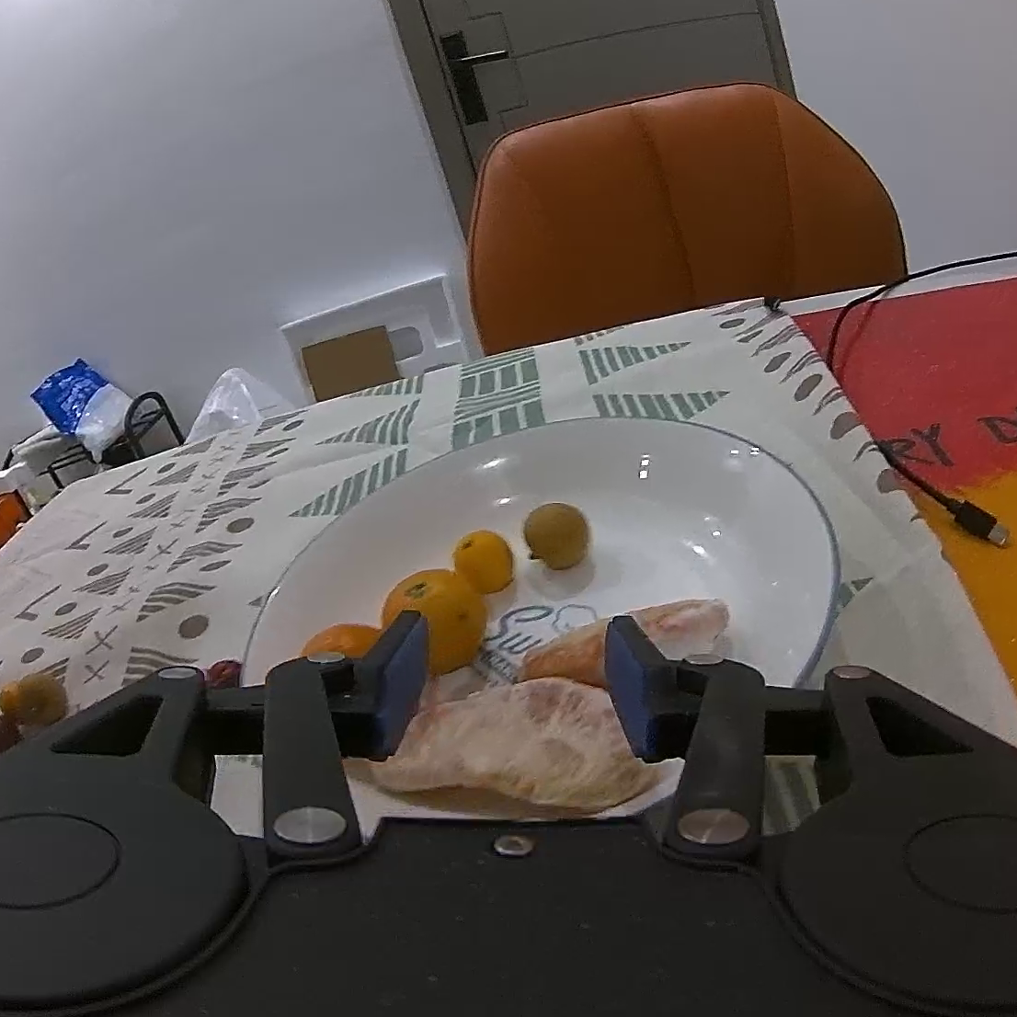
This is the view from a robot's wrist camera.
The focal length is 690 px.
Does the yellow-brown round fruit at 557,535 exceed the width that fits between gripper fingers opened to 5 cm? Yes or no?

No

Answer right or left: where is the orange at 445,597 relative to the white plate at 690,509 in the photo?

Left

